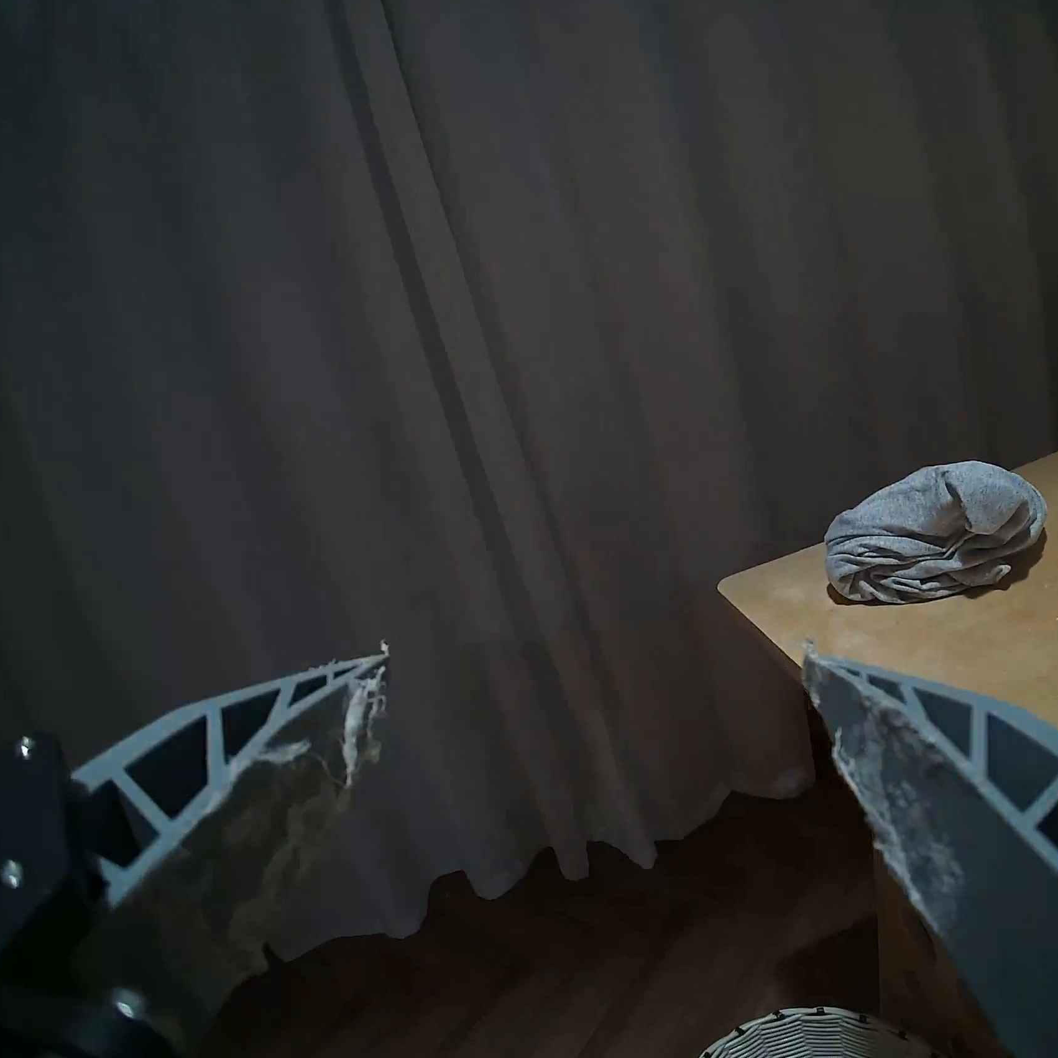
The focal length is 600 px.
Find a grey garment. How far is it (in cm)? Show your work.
Position in the image: (937, 533)
Endpoints: (918, 470), (950, 594)
Size in the image = sqrt((950 - 918)**2 + (594 - 470)**2) = 128 px
True size ~ 8.6 cm
Distance from the camera = focal length * true size / size in the image = 600 * 8.6 / 128 = 40.3 cm
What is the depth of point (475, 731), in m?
1.075
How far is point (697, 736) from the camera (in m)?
1.161
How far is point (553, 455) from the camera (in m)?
0.972
